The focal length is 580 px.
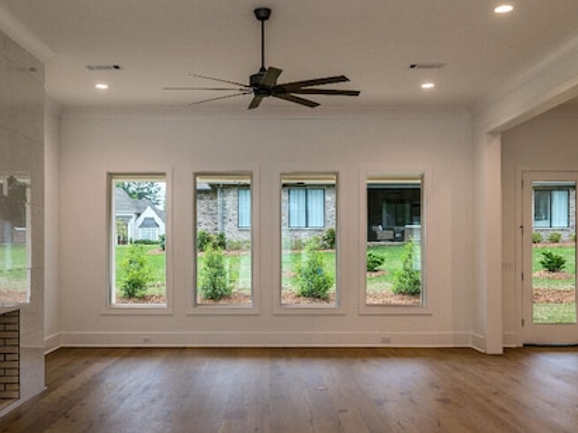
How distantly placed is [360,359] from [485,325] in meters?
1.74

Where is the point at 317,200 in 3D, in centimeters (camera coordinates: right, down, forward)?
(38, -22, 793)

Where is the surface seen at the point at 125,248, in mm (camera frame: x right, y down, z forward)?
(-2228, 433, 7777)

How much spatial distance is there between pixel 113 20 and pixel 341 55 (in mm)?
2150

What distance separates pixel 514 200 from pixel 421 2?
419 centimetres

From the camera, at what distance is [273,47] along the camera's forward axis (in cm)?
543

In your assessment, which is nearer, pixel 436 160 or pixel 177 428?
pixel 177 428

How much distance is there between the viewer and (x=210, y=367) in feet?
20.4

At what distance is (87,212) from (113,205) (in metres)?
0.36

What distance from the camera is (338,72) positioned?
6.21 meters

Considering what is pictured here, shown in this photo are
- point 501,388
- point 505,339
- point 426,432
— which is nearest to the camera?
point 426,432

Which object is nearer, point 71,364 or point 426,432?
point 426,432

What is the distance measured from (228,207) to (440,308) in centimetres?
316

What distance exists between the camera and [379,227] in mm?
7933

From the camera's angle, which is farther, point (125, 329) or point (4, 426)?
point (125, 329)

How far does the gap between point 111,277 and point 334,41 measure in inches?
173

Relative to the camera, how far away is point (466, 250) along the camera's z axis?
7.84 m

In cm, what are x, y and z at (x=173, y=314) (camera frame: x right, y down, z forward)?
(-154, 130, 759)

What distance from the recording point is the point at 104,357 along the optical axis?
6749 mm

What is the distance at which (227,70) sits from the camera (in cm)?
612

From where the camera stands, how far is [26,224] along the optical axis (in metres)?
4.83

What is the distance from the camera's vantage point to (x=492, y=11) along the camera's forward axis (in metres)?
4.74

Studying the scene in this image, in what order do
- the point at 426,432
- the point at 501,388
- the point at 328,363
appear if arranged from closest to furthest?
1. the point at 426,432
2. the point at 501,388
3. the point at 328,363
